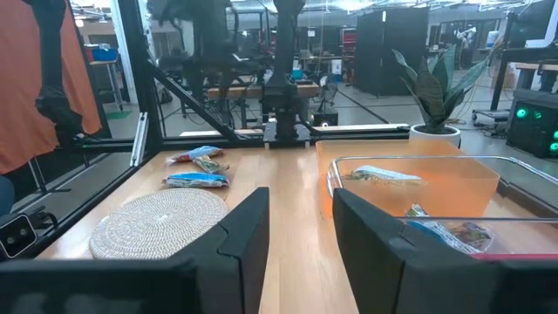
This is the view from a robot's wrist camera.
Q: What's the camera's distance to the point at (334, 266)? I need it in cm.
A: 33.6 cm
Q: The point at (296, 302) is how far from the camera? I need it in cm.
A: 28.9 cm
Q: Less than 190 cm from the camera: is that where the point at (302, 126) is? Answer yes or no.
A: yes
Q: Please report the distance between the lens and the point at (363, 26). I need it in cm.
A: 424.7 cm
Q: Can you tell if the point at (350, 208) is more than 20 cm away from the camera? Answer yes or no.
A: no
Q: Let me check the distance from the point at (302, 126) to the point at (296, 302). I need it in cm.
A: 56.6 cm
